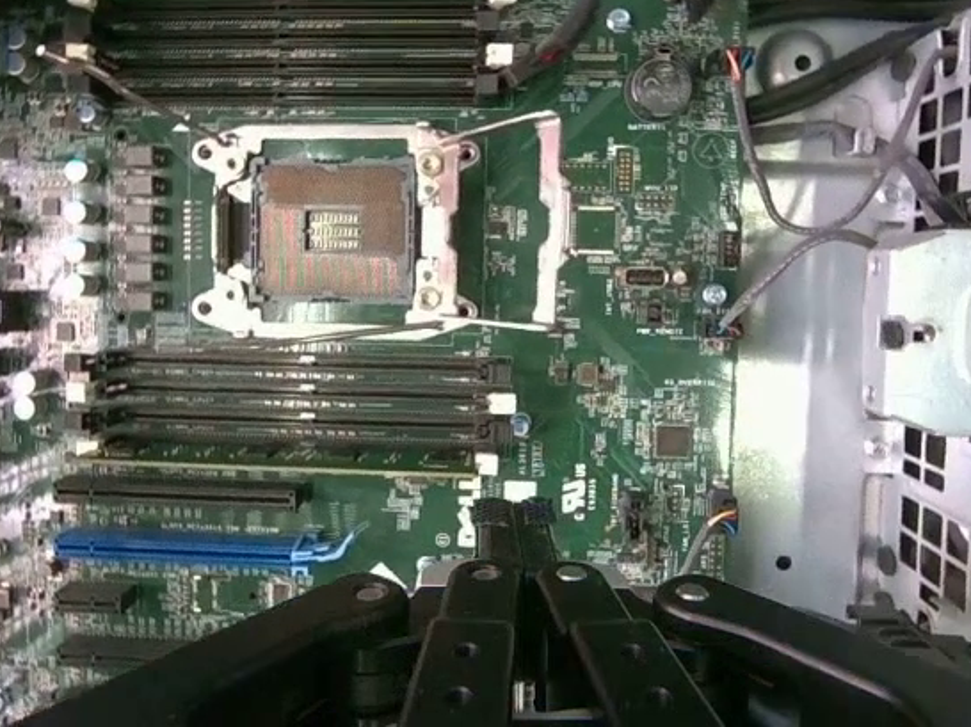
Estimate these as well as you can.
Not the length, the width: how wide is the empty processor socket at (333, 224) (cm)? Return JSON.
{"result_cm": 5.7}
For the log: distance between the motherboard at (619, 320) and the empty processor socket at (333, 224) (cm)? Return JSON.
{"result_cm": 10.7}
